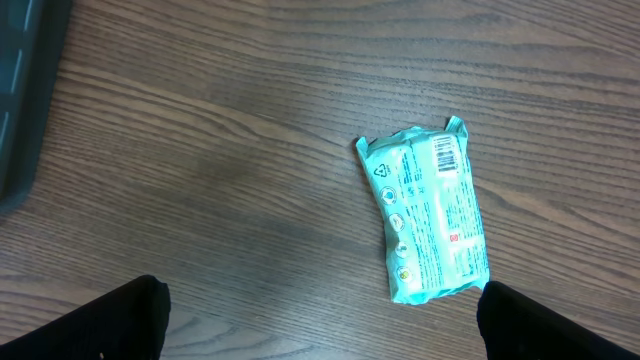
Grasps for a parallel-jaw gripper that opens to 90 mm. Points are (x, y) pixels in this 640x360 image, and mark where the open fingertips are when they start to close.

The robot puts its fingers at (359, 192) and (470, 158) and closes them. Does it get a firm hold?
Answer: Yes

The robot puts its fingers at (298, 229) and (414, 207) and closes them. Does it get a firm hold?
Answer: No

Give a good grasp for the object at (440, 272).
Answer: [[367, 224], [480, 195]]

